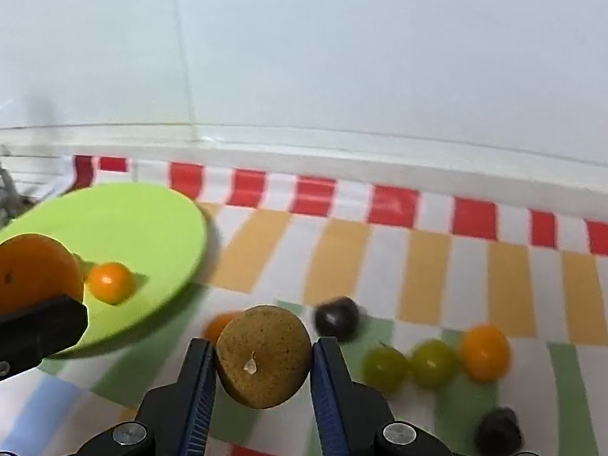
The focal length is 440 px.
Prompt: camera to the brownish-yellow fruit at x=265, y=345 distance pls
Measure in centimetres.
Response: ~11.2 centimeters

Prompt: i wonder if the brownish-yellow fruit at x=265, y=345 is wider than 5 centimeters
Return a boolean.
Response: False

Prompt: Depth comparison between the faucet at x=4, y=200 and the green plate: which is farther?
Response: The faucet

